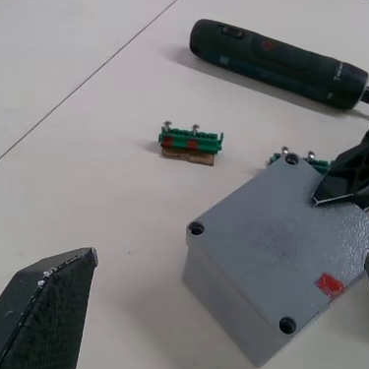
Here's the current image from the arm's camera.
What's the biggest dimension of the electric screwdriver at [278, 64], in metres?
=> 0.17 m
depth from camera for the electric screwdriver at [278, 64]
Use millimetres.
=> 360 mm
